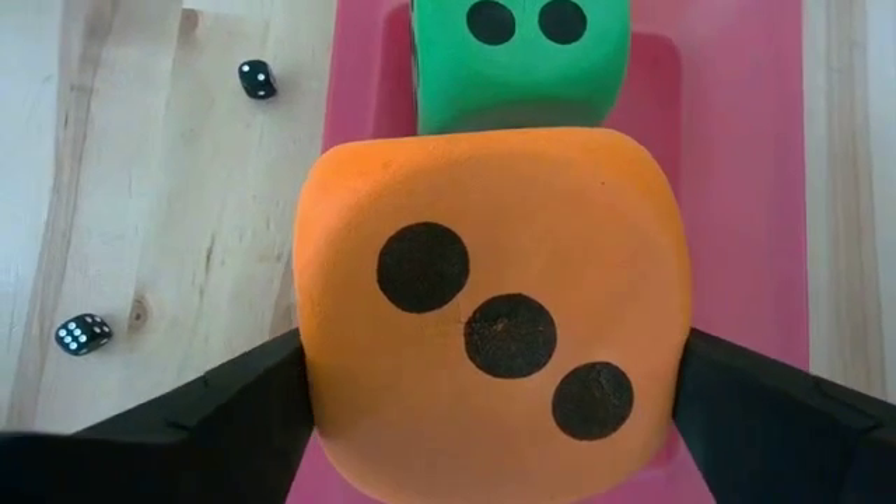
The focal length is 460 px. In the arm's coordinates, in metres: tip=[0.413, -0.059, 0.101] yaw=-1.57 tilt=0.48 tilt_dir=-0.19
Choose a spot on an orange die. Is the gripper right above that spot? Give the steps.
Orange die: pixel (490, 315)
Spot straight below the gripper: (494, 335)
Offset right in the picture ~ -0.005 m
Offset up in the picture ~ 0.005 m
Picture right, in the arm's axes = (cos(yaw), sin(yaw)) = (cos(-1.57), sin(-1.57)) = (0.001, -1.000)
Picture up, in the arm's axes = (-sin(yaw), cos(yaw)) = (1.000, 0.001)
Move = offset right * picture right + offset up * picture up = -0.005 * (0.001, -1.000) + 0.005 * (1.000, 0.001) = (0.005, 0.005) m
New position = tip + move = (0.413, -0.059) + (0.005, 0.005) = (0.418, -0.054) m
Length of the move = sqrt(0.005**2 + 0.005**2) = 0.007 m
Lined up (within 0.02 m)? 0.007 < 0.02, so yes
